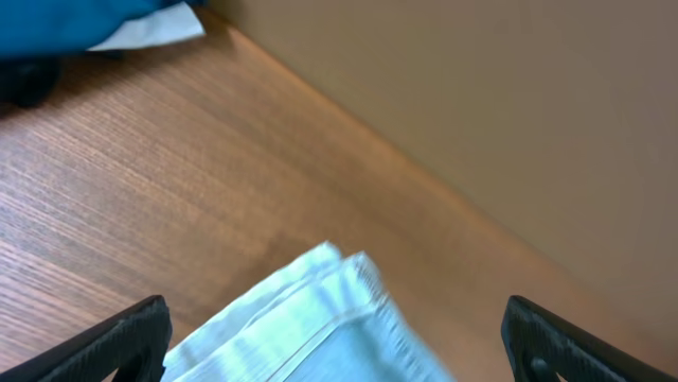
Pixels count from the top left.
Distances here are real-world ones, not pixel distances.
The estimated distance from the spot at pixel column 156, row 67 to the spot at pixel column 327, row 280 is 8.3 inches.
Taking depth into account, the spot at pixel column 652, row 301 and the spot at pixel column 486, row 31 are 14.6 inches apart.
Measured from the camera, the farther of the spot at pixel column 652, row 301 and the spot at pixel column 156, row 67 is the spot at pixel column 652, row 301.
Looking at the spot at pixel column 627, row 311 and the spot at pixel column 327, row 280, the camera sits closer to the spot at pixel column 327, row 280.
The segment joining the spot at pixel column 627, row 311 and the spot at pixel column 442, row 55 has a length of 15.5 inches.
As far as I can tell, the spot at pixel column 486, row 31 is 9.7 inches from the camera.
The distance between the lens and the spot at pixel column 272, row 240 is 9.7 inches.
